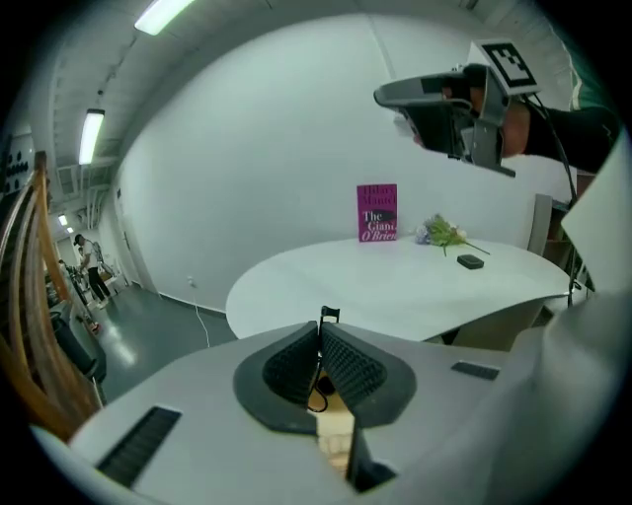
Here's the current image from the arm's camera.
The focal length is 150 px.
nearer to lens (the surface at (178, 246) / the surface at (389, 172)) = The surface at (389, 172)
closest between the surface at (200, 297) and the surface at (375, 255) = The surface at (375, 255)
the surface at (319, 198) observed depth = 68.2 cm
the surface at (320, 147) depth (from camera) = 59.6 cm
